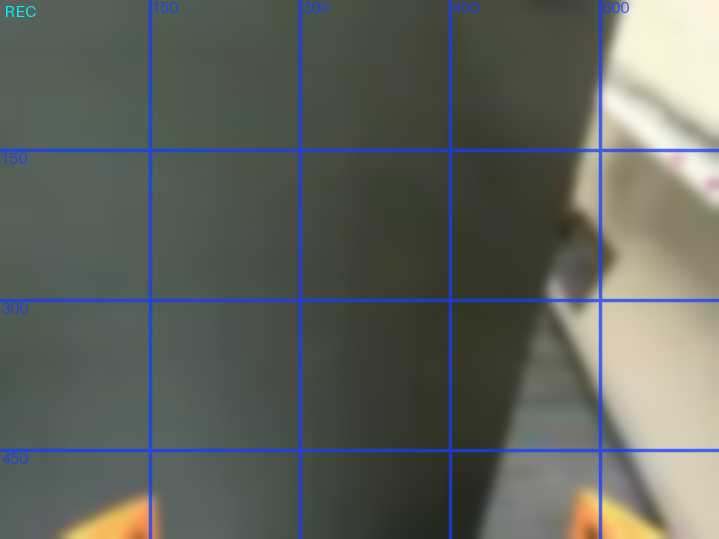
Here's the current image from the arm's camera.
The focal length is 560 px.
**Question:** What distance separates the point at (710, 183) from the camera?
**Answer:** 88.9 centimeters

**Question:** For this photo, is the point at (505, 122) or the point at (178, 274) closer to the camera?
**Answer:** the point at (178, 274)

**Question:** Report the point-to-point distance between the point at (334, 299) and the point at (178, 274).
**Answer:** 12.3 centimeters

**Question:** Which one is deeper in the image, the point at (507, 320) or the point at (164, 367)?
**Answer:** the point at (507, 320)

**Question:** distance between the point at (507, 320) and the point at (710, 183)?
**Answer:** 53.6 centimeters

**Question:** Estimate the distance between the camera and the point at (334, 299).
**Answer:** 42.3 centimeters

